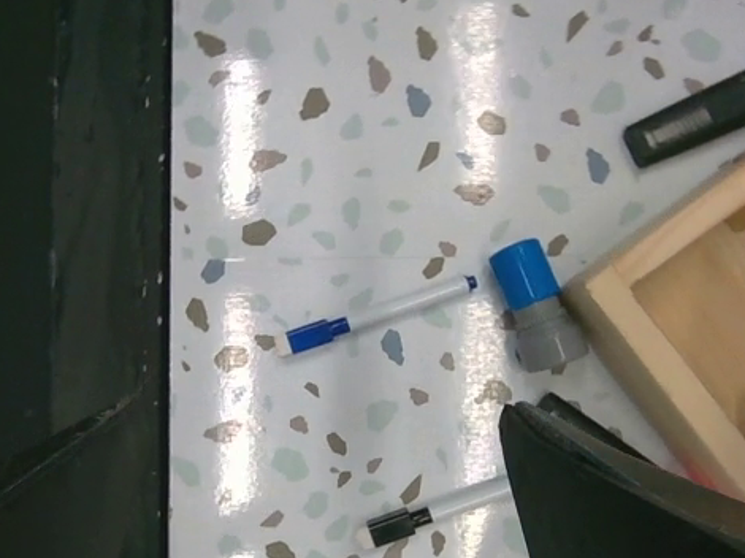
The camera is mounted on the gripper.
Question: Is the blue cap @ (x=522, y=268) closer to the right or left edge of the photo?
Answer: right

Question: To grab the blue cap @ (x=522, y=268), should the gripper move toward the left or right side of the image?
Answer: right

